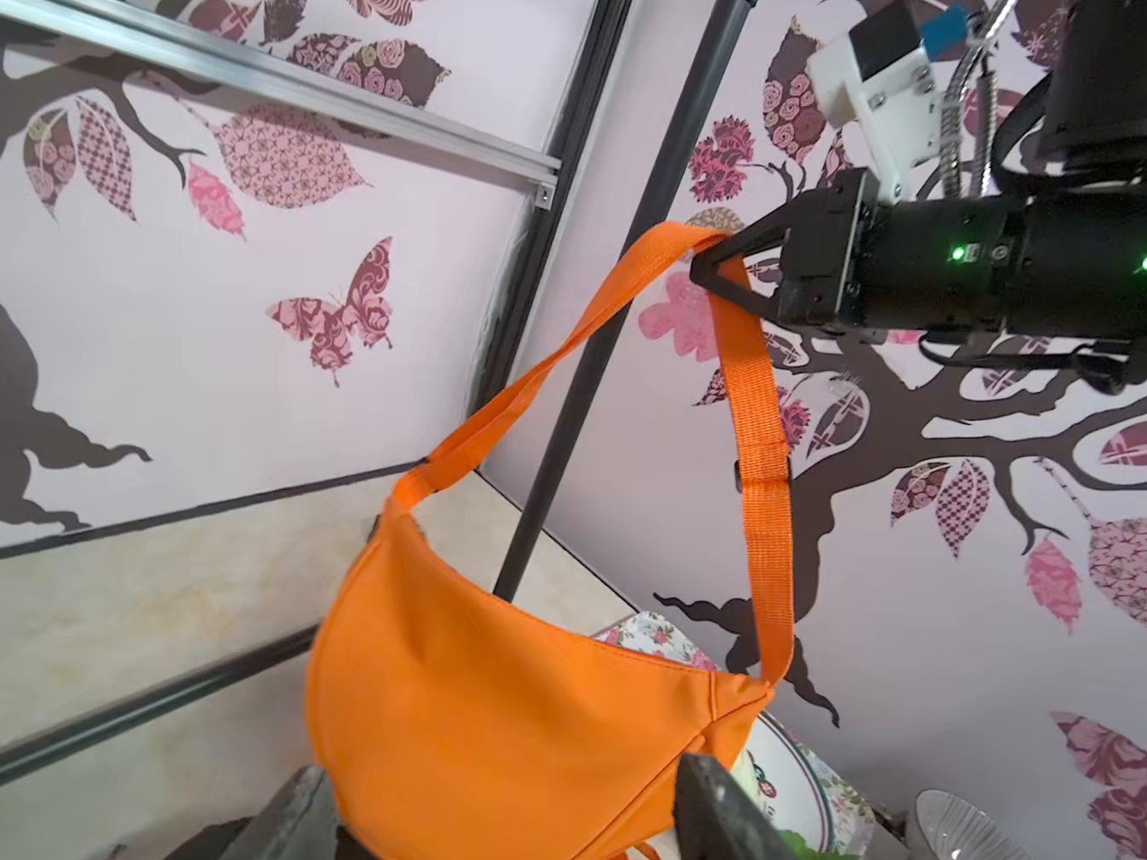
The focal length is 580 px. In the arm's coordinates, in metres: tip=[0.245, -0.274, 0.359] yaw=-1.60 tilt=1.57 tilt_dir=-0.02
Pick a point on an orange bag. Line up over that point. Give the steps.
Orange bag: at (500, 735)
Spot straight below the gripper: below the picture
Error right in the picture ≈ 0.054 m
Error up in the picture ≈ 0.161 m
Picture right, in the arm's axes = (cos(yaw), sin(yaw)) = (cos(-1.60), sin(-1.60)) = (-0.029, -1.000)
Picture up, in the arm's axes = (-sin(yaw), cos(yaw)) = (1.000, -0.029)
Move = error right · picture right + error up · picture up = 0.054 · (-0.029, -1.000) + 0.161 · (1.000, -0.029) = (0.159, -0.059) m
New position = tip + move = (0.245, -0.274) + (0.159, -0.059) = (0.404, -0.333) m
Length of the move = √(0.159² + (-0.059)²) = 0.170 m
Lined up before the move (within 0.02 m)? 0.170 ≥ 0.02, so no
